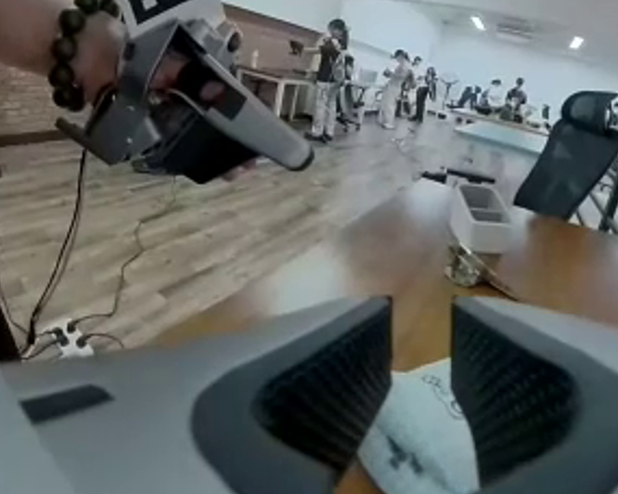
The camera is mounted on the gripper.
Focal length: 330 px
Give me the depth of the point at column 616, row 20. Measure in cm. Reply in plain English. In this image, the depth of the point at column 616, row 20 is roughly 192.5 cm.
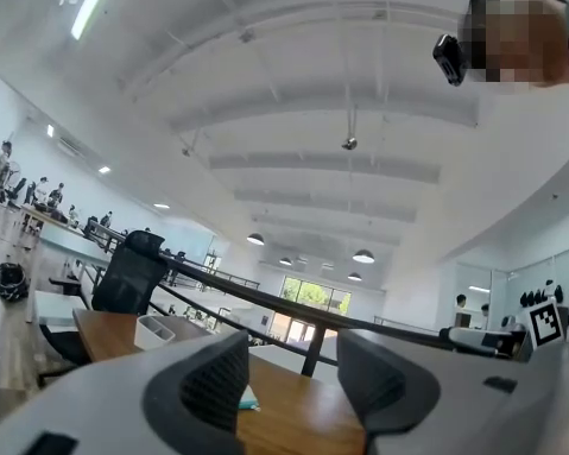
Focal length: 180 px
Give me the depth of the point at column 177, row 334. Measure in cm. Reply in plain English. In this image, the depth of the point at column 177, row 334 is roughly 64.3 cm.
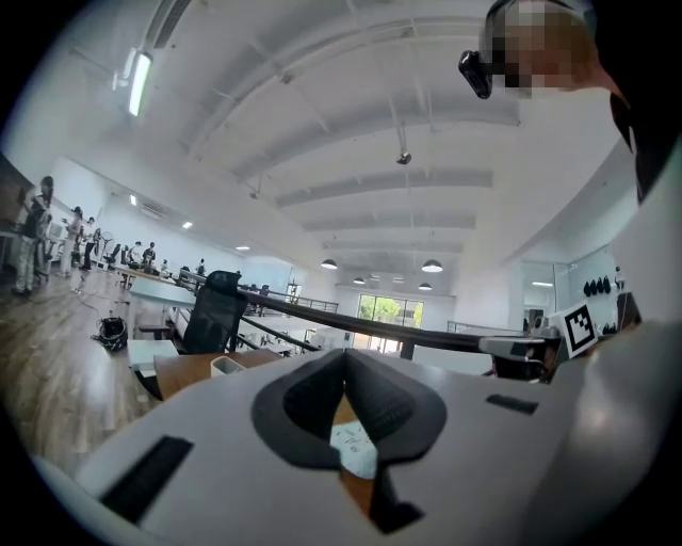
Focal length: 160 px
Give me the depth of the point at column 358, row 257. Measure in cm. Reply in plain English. In this image, the depth of the point at column 358, row 257 is roughly 610.7 cm.
